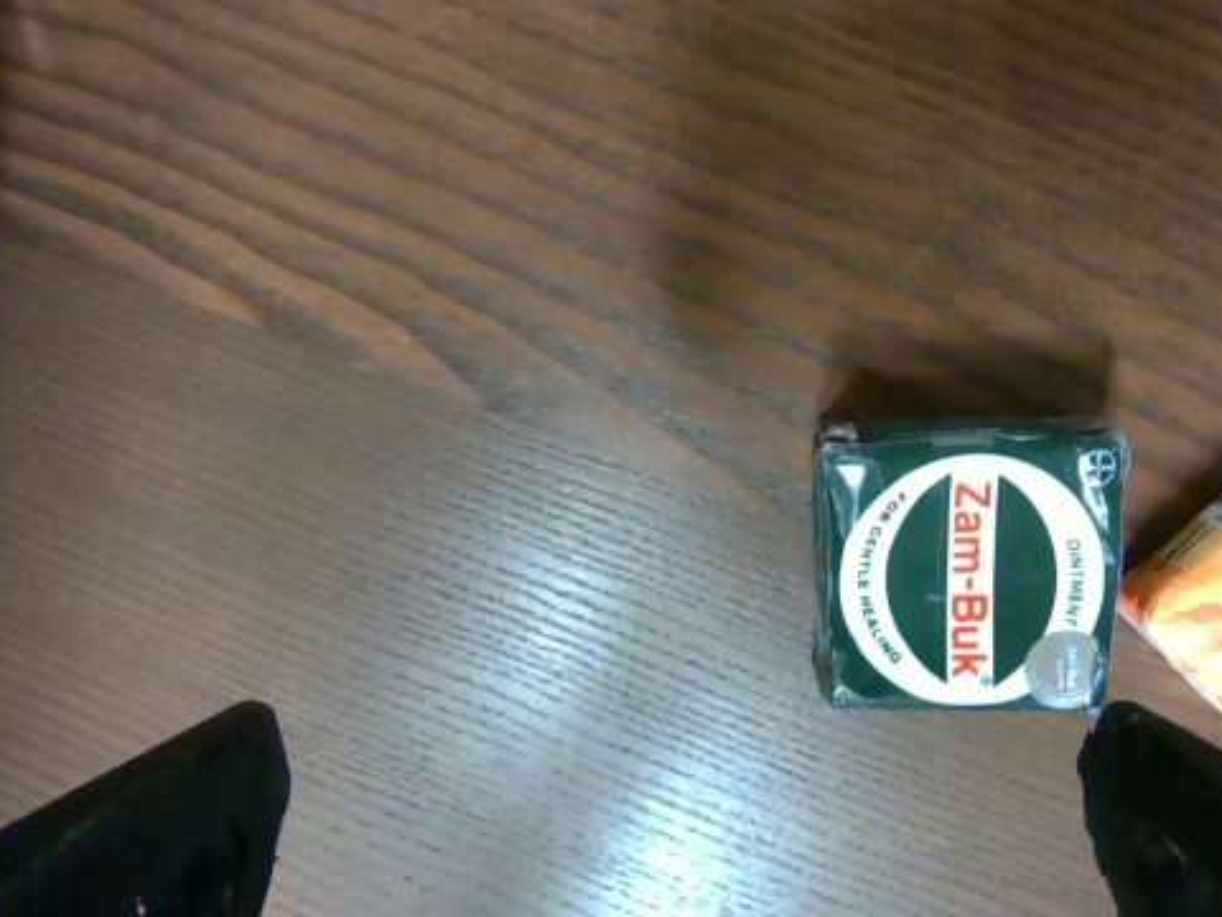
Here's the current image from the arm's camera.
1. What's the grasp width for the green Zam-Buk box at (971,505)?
2.4 inches
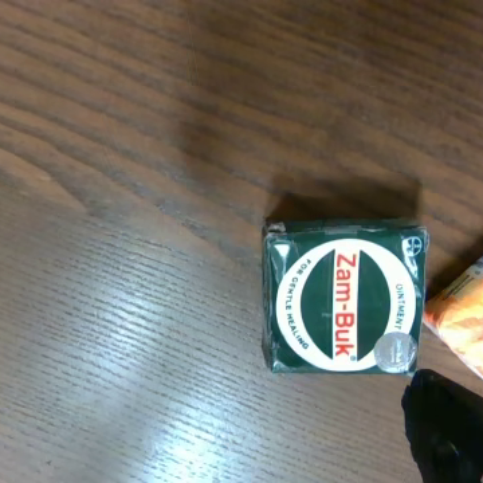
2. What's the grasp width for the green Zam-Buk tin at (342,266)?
2.4 inches
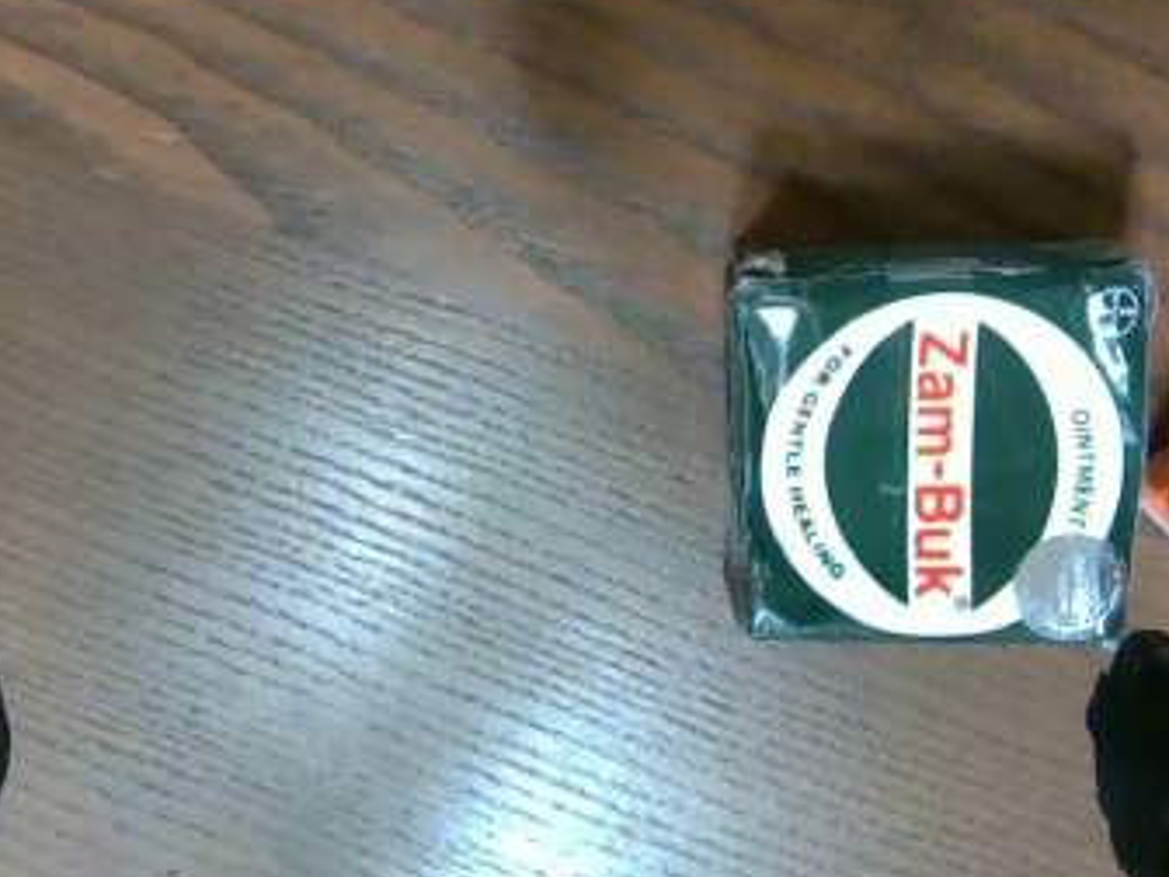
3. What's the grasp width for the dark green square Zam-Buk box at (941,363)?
2.4 inches
